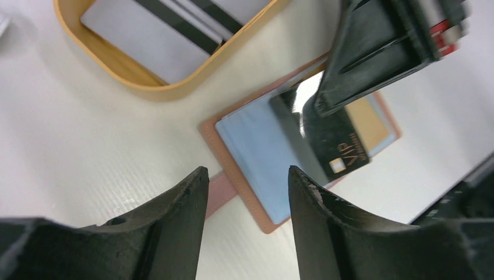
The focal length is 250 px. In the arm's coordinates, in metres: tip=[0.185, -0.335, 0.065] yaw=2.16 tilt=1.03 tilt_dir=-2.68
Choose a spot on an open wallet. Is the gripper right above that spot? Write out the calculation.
Open wallet: pixel (220, 188)
Going straight down, the gripper lands at: (234, 173)
Offset right in the picture: about -0.010 m
Offset up in the picture: about -0.011 m
Picture right, in the arm's axes = (cos(yaw), sin(yaw)) = (cos(2.16), sin(2.16)) = (-0.556, 0.831)
Picture up, in the arm's axes = (-sin(yaw), cos(yaw)) = (-0.831, -0.556)
Move = offset right * picture right + offset up * picture up = -0.010 * (-0.556, 0.831) + (-0.011) * (-0.831, -0.556) = (0.015, -0.002) m
Goal = tip + move = (0.185, -0.335) + (0.015, -0.002) = (0.200, -0.337) m
Distance to move = sqrt(0.015^2 + (-0.002)^2) = 0.015 m
Lined up (within 0.02 m)? 0.015 < 0.02, so yes
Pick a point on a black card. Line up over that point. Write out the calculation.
Black card: pixel (326, 140)
Going straight down, the gripper lands at: (234, 173)
Offset right in the picture: about 0.076 m
Offset up in the picture: about 0.026 m
Picture right, in the arm's axes = (cos(yaw), sin(yaw)) = (cos(2.16), sin(2.16)) = (-0.556, 0.831)
Picture up, in the arm's axes = (-sin(yaw), cos(yaw)) = (-0.831, -0.556)
Move = offset right * picture right + offset up * picture up = 0.076 * (-0.556, 0.831) + 0.026 * (-0.831, -0.556) = (-0.064, 0.049) m
Goal = tip + move = (0.185, -0.335) + (-0.064, 0.049) = (0.121, -0.286) m
Distance to move = sqrt((-0.064)^2 + 0.049^2) = 0.081 m
Already lined up (within 0.02 m)? 0.081 >= 0.02, so no
